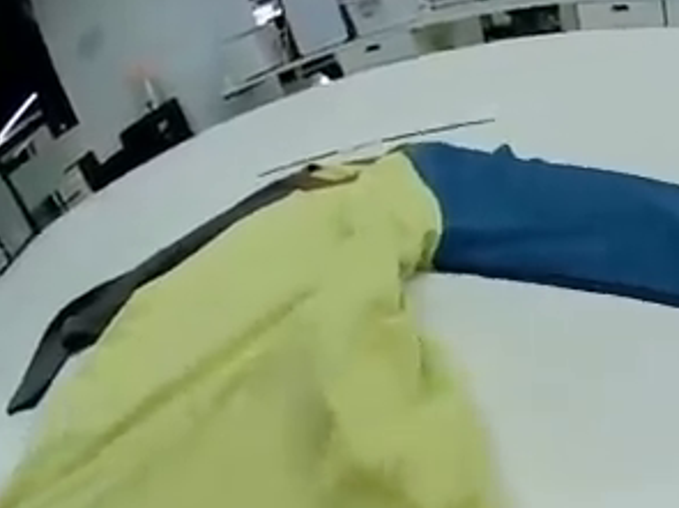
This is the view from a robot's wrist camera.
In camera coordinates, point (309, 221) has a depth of 38 cm.
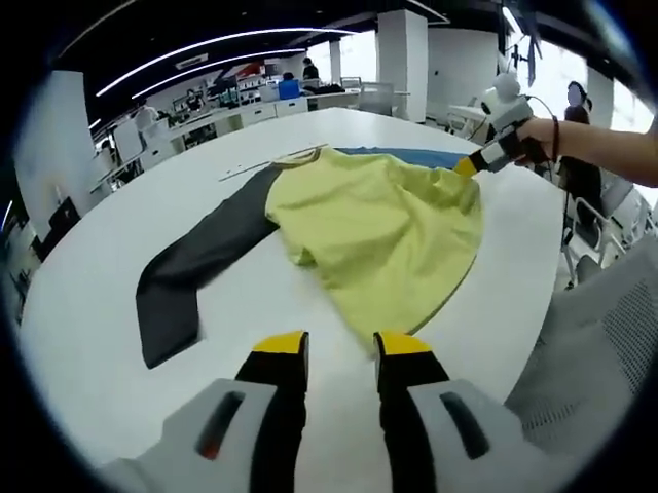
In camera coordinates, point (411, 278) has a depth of 20 cm.
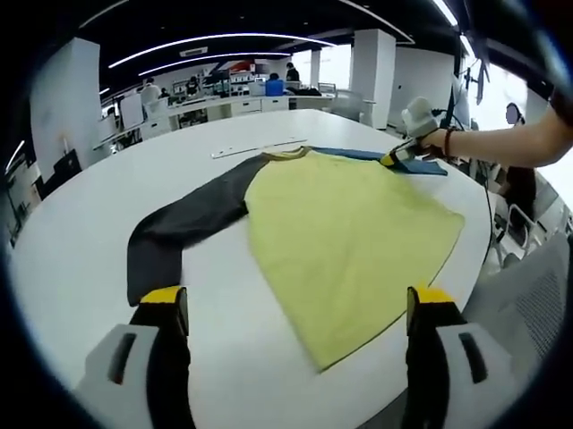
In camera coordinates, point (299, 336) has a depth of 14 cm.
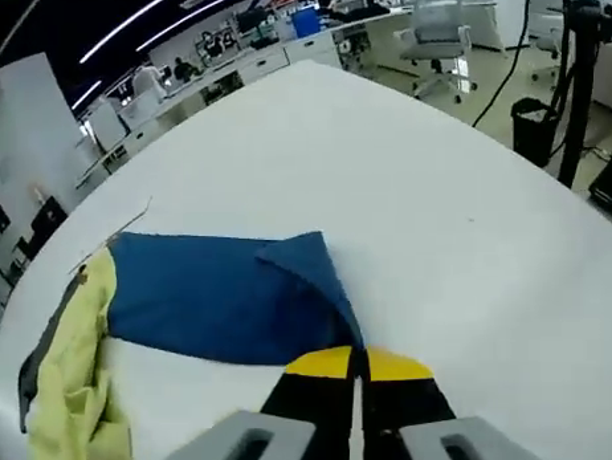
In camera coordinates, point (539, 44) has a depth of 139 cm.
